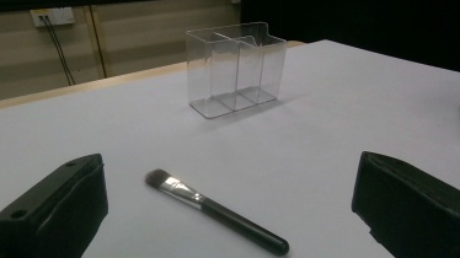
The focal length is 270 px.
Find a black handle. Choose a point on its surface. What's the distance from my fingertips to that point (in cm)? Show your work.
Where the fingertips would meet: at (226, 164), depth ≈ 11.4 cm
Black handle: at (241, 225), depth ≈ 20.5 cm
Forward = object depth − fingertip depth = 20.5 − 11.4 = 9.1 cm
Right of the fingertips ≈ 2.0 cm
Down from the fingertips ≈ 5.3 cm
Total distance = √(forward² + right² + down²) = √(9.1² + 2.0² + 5.3²) = 10.7 cm
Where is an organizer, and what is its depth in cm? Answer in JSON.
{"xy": [236, 54], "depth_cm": 31.7}
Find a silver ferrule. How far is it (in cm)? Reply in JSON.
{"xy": [172, 186], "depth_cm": 25.0}
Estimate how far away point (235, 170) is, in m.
0.271
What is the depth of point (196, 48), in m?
0.321
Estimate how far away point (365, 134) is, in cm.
32.6
